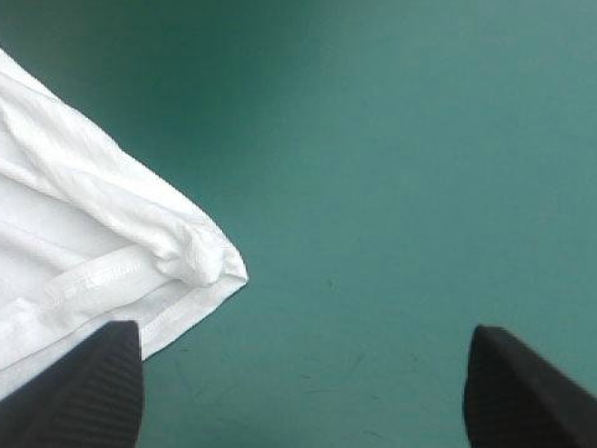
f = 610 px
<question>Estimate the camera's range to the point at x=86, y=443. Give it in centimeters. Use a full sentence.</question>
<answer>The point at x=86, y=443 has a depth from the camera of 9.5 cm.</answer>
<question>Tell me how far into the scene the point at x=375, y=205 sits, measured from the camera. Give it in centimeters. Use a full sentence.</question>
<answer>The distance between the lens and the point at x=375, y=205 is 44.7 cm.</answer>
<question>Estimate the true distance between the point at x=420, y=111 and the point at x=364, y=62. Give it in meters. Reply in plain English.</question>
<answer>Straight-line distance, the point at x=420, y=111 to the point at x=364, y=62: 0.060 m.</answer>
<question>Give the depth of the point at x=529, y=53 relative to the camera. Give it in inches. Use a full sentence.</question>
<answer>The point at x=529, y=53 lies at roughly 20.1 in from the camera.</answer>
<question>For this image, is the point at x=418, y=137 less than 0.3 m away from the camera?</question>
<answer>No.</answer>
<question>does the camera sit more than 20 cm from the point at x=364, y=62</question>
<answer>Yes.</answer>
